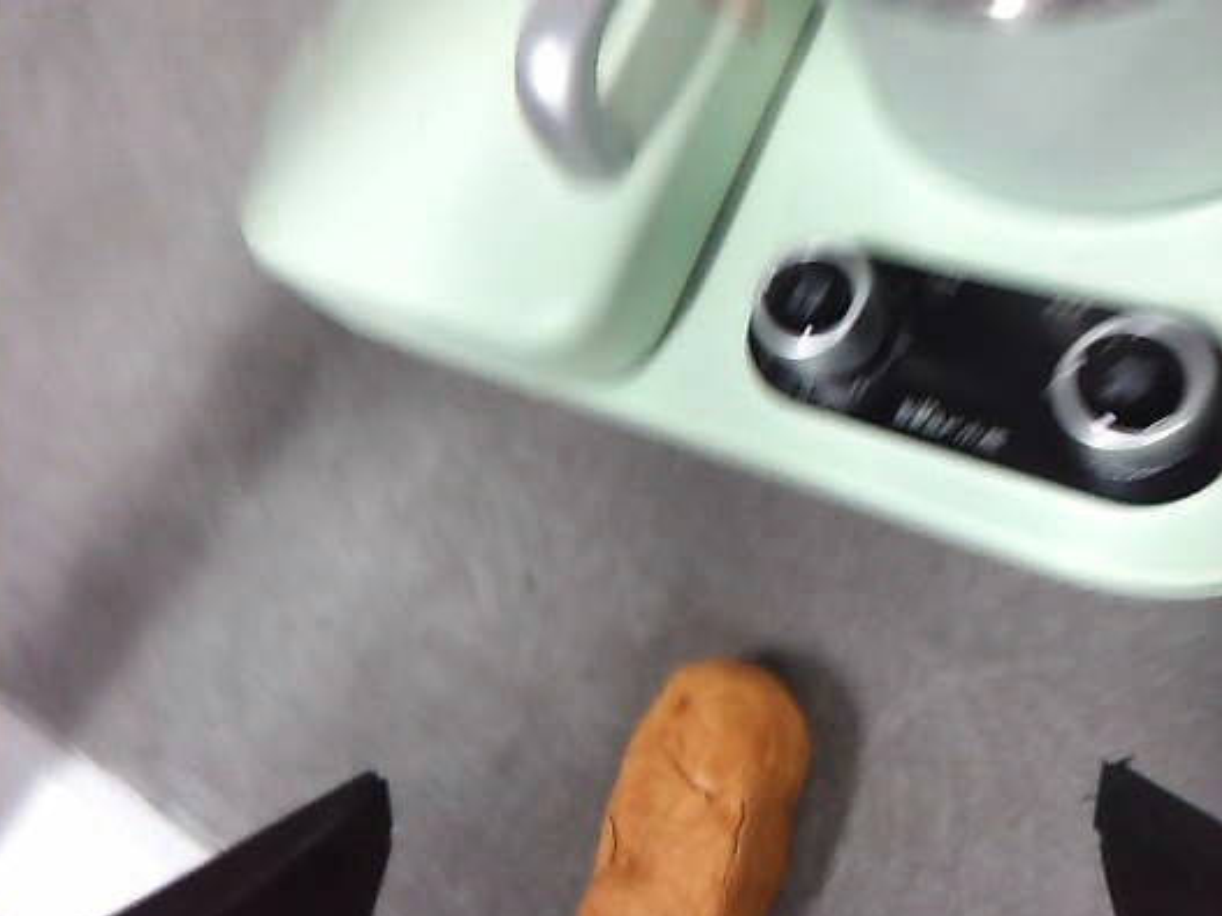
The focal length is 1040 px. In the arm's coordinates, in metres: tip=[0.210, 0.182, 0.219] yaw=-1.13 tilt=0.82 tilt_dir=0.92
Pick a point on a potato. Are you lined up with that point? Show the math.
Potato: pixel (699, 819)
Where the gripper would land if it went straight down: (1053, 871)
Error right in the picture ≈ -0.083 m
Error up in the picture ≈ 0.012 m
Picture right, in the arm's axes = (cos(yaw), sin(yaw)) = (cos(-1.13), sin(-1.13)) = (0.427, -0.904)
Picture up, in the arm's axes = (-sin(yaw), cos(yaw)) = (0.904, 0.427)
Move = error right · picture right + error up · picture up = -0.083 · (0.427, -0.904) + 0.012 · (0.904, 0.427) = (-0.025, 0.080) m
New position = tip + move = (0.210, 0.182) + (-0.025, 0.080) = (0.185, 0.262) m
Length of the move = √((-0.025)² + 0.080²) = 0.084 m
Lined up (within 0.02 m)? 0.084 ≥ 0.02, so no
